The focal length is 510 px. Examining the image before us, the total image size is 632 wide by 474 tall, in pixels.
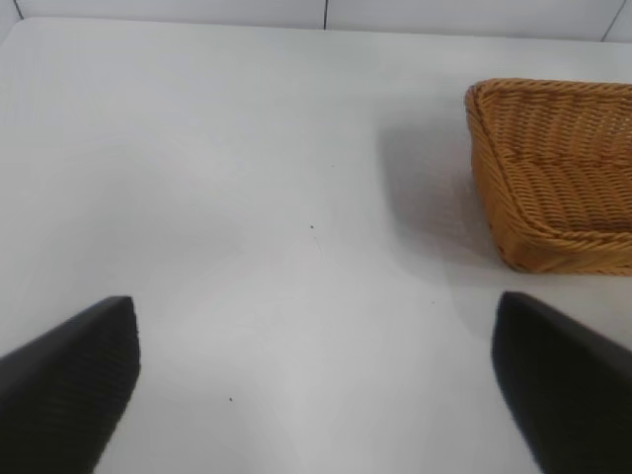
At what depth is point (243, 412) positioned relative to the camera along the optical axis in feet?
1.184

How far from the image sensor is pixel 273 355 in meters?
0.389

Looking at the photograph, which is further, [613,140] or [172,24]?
[172,24]

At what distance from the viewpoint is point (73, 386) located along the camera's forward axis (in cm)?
9.4

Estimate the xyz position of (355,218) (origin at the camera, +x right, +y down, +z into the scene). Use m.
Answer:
(0.032, -0.005, 0.483)

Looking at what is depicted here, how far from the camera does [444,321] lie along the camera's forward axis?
41.9cm

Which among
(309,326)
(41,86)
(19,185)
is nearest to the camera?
(309,326)

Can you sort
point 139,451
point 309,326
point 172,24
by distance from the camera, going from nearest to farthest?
point 139,451 < point 309,326 < point 172,24

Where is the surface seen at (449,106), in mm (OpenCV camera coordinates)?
(150, -139, 603)

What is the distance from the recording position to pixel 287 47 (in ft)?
2.149

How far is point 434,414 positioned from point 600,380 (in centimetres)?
31.0

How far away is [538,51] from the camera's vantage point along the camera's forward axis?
69.2 centimetres

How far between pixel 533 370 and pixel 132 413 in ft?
1.052

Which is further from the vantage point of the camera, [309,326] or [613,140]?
[613,140]

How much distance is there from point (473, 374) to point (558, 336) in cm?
31.8

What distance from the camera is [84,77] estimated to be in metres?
0.587

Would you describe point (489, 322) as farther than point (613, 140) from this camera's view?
No

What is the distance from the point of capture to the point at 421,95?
2.007 ft

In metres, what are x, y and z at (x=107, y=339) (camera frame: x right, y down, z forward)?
(-0.045, 0.024, 0.107)

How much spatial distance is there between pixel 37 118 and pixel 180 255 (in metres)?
0.243

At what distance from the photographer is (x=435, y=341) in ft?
1.336

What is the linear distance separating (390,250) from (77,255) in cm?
27.0

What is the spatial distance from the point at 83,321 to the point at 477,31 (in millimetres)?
714
